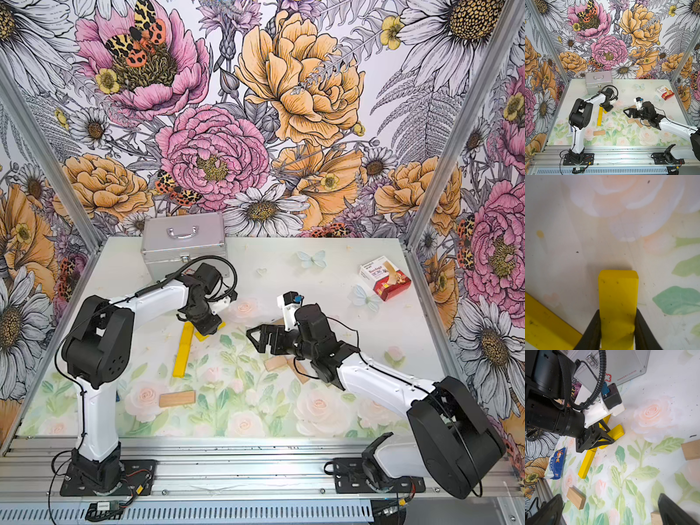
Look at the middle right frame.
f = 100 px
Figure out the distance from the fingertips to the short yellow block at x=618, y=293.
about 33 mm

